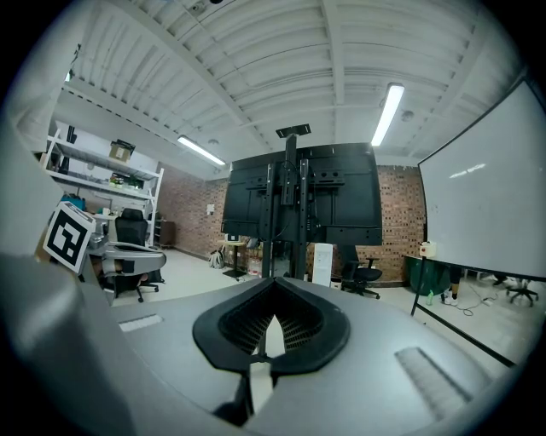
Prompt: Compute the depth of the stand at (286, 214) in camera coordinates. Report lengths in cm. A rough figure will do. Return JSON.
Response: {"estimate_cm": 82}

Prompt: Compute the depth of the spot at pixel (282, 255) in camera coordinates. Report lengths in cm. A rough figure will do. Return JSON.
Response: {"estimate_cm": 225}

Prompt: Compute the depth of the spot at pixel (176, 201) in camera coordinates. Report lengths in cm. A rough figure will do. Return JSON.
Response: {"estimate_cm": 441}

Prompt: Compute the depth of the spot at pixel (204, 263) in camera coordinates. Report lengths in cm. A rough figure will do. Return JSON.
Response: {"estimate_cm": 315}

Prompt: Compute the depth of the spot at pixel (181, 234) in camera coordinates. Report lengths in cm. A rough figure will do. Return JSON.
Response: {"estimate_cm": 405}

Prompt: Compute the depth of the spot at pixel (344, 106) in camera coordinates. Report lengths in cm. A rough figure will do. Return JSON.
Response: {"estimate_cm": 129}

